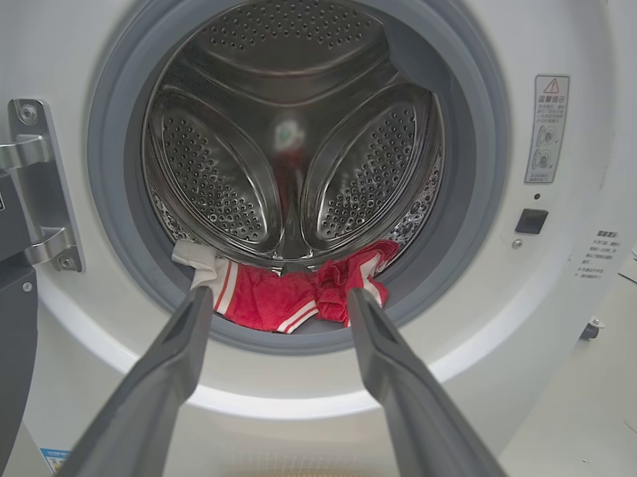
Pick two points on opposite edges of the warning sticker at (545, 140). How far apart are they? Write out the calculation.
True size ≈ 7.8 cm
Endpoints: (541, 183), (553, 75)
Size in pixels = sqrt((553 - 541)^2 + (183 - 75)^2) = 109 px
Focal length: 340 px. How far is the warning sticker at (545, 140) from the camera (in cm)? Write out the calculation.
Depth = focal length * true size / size in pixels = 340 * 7.8 / 109 = 24.3 cm
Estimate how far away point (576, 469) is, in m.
0.58
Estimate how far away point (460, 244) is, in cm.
29.1
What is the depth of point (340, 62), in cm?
51.2
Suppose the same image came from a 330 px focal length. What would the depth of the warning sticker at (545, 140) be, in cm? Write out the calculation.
Depth = focal length * true size / size in pixels = 330 * 7.8 / 109 = 23.6 cm
